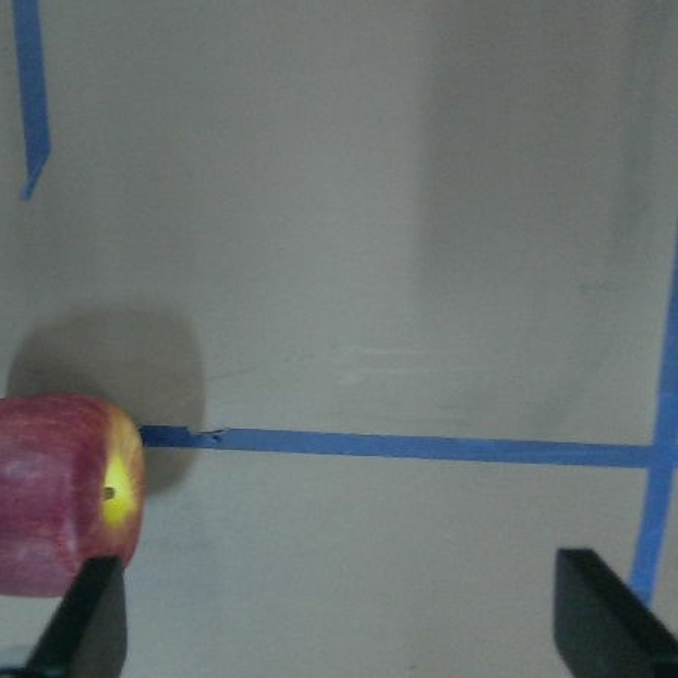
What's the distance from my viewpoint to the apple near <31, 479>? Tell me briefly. 0.239 m.
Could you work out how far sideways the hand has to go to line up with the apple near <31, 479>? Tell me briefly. 0.097 m to the left, more or less.
